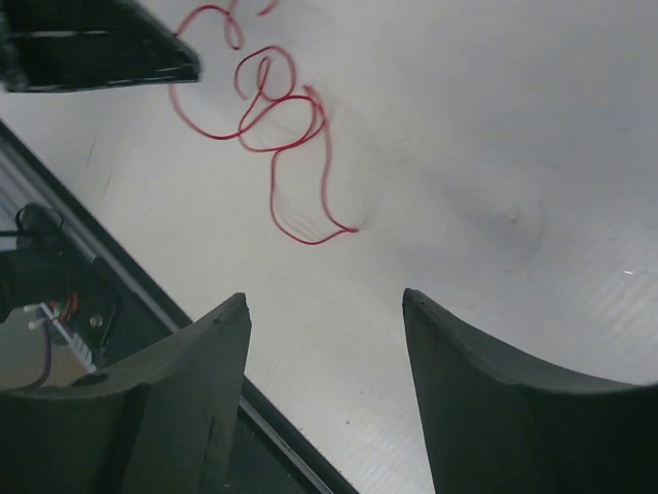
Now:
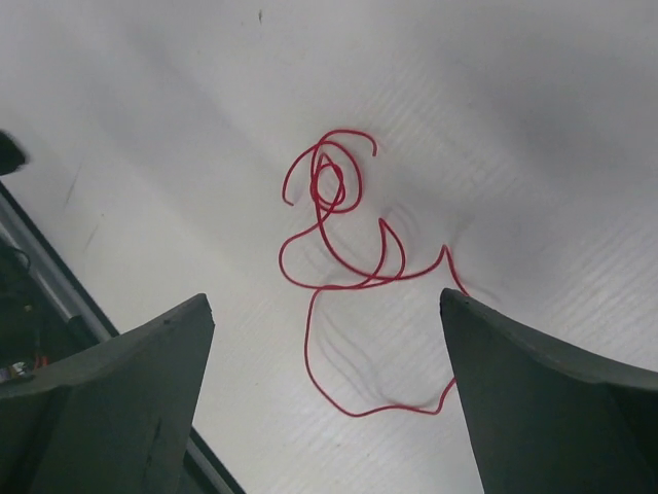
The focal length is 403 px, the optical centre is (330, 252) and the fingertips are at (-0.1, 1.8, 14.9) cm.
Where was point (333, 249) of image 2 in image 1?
[278, 120]
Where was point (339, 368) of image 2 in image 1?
[299, 226]
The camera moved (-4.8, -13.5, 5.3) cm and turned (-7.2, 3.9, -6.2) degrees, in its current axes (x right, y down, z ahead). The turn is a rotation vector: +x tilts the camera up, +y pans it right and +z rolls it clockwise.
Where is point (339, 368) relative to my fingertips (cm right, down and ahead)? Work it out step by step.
Match in image 1: (299, 226)
Lens distortion: small
Without the rotation = (299, 226) rotated by (7.2, -3.9, 6.2) degrees = (276, 169)
Parallax in y = 169 − 368 = -199 px
Pixels from centre = 169 − 252 = -83 px
Depth = (focal length × move down − pixels from centre × move ahead) / parallax = (403 × (-13.5) − (-83) × 5.3) / (-199) = (-5440.5 − (-439.9)) / (-199) = -5000.6 / (-199) = 25.1 cm
Right of the camera = (x − centre x) × depth / focal length = (339 − 330) × 25.1 / 403 = 0.6 cm
Down from the camera = (y − centre y) × depth / focal length = (368 − 252) × 25.1 / 403 = 7.2 cm
From the fingertips = (right, down, depth) − fingertips = (0.6, 7.2, 25.1) − (-0.1, 1.8, 14.9) = (0.7, 5.4, 10.2) cm
Between the fingers? no
